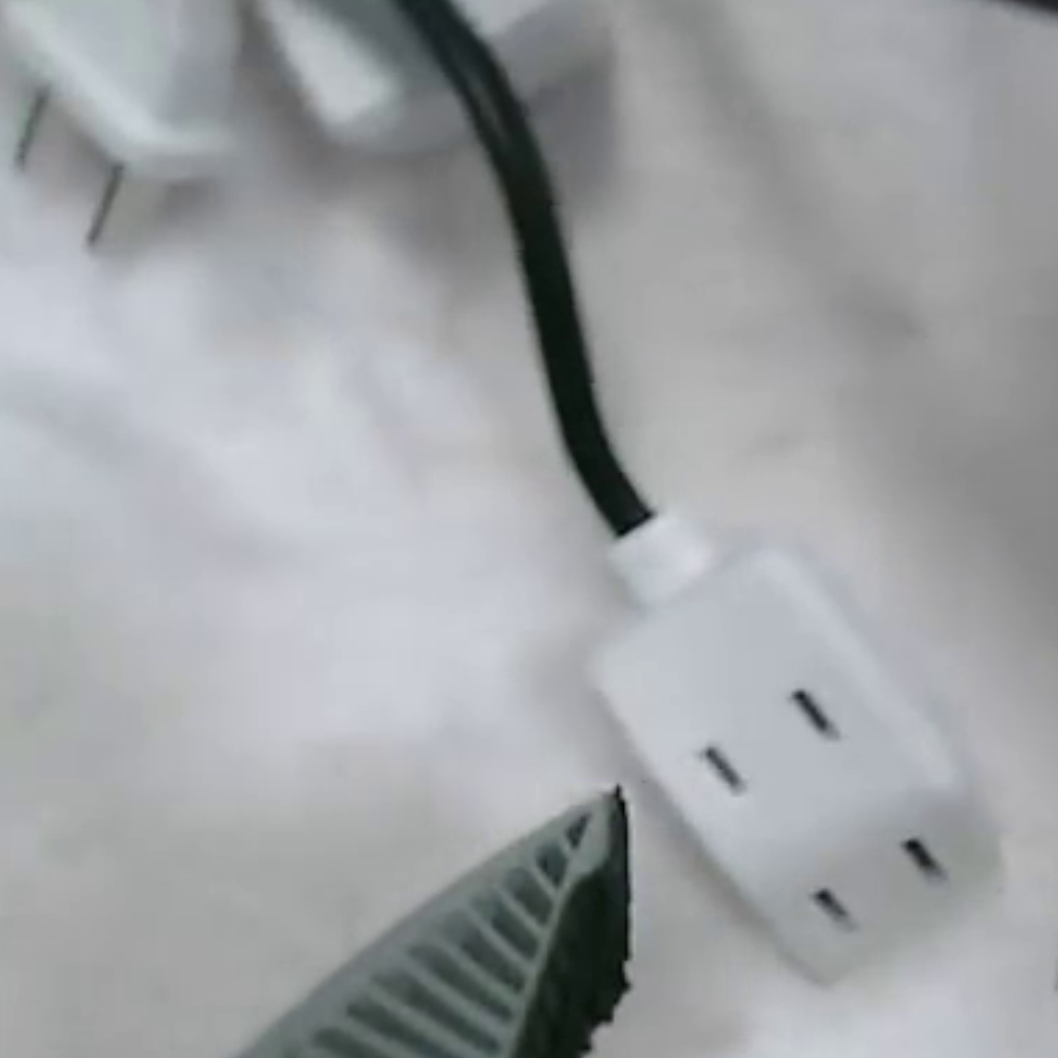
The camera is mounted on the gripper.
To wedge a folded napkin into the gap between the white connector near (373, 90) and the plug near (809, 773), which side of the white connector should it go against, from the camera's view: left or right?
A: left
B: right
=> B
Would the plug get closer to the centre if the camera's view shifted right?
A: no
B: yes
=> B
